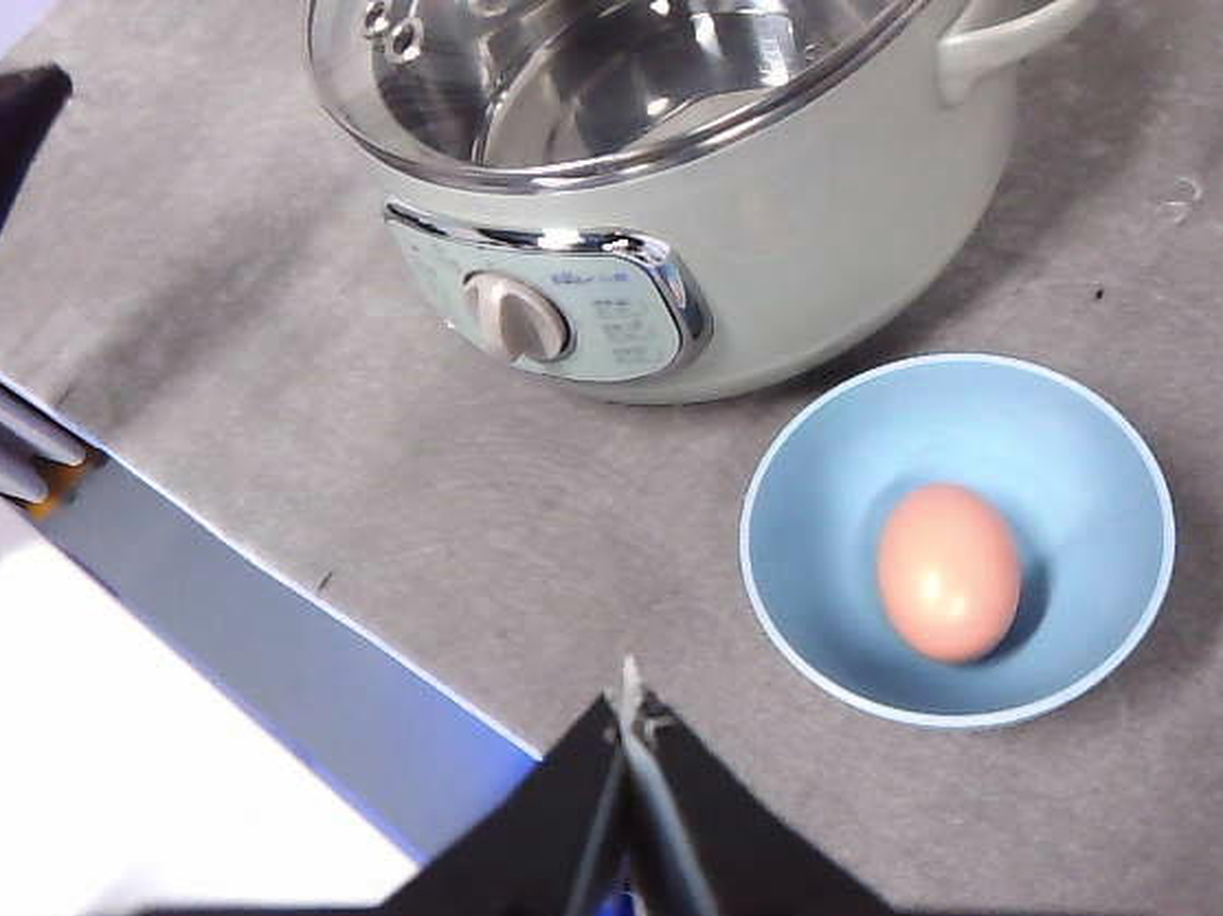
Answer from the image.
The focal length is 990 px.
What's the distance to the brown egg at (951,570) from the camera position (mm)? roughly 303 millimetres
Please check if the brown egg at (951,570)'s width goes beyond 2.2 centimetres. yes
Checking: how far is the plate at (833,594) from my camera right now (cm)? roughly 33.4 centimetres
